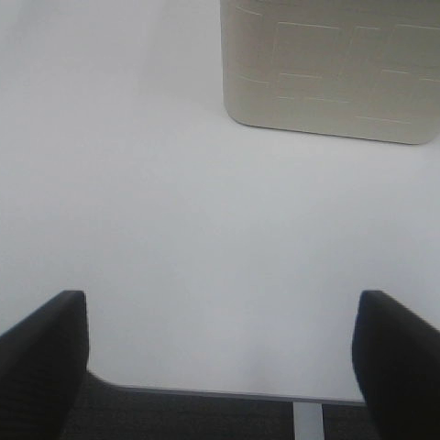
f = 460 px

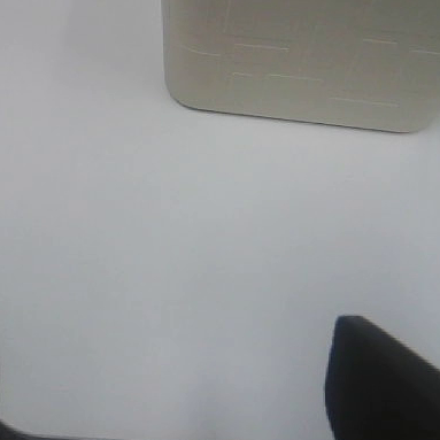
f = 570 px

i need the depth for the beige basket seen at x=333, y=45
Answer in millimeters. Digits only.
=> 311
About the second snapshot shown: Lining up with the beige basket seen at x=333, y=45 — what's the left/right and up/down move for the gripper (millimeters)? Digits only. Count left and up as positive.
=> (-97, 43)
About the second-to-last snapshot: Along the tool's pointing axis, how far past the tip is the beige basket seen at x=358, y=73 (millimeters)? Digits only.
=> 217
